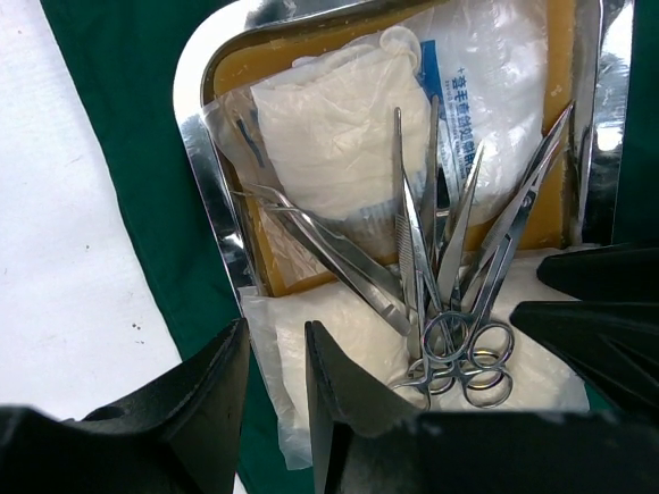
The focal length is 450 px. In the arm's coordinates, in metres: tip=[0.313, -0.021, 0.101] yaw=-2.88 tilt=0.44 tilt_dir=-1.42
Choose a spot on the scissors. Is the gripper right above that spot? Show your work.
Scissors: at (468, 326)
Going straight down, the gripper lands at: (277, 244)
Gap right in the image ≈ 0.099 m
Gap up in the image ≈ -0.043 m
Image right, in the arm's axes = (cos(yaw), sin(yaw)) = (cos(-2.88), sin(-2.88)) = (-0.966, -0.259)
Image up, in the arm's axes = (-sin(yaw), cos(yaw)) = (0.259, -0.966)
Move = gap right * image right + gap up * image up = 0.099 * (-0.966, -0.259) + (-0.043) * (0.259, -0.966) = (-0.107, 0.016) m
Target = tip + move = (0.313, -0.021) + (-0.107, 0.016) = (0.206, -0.005) m
Length of the move = sqrt((-0.107)^2 + 0.016^2) = 0.108 m
Lined up (within 0.02 m)? 0.108 >= 0.02, so no
